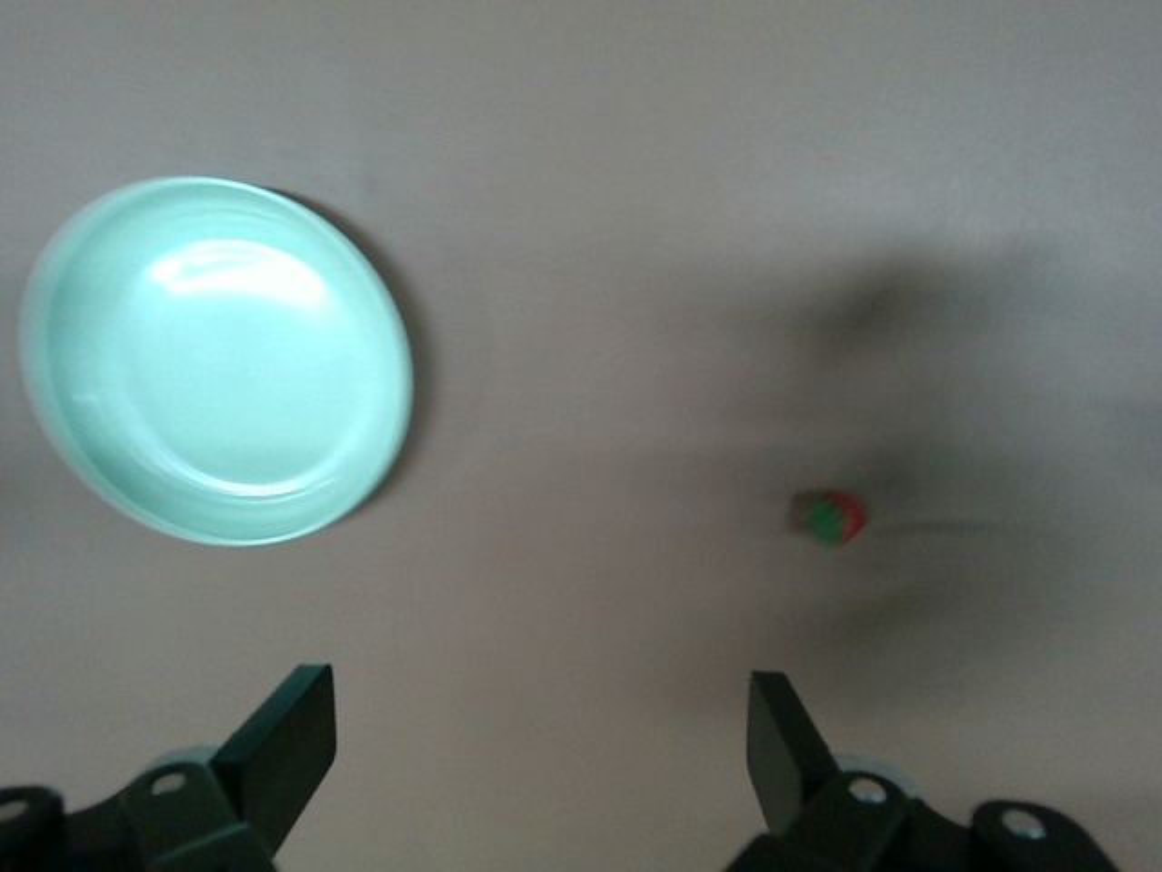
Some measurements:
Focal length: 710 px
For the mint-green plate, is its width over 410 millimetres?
no
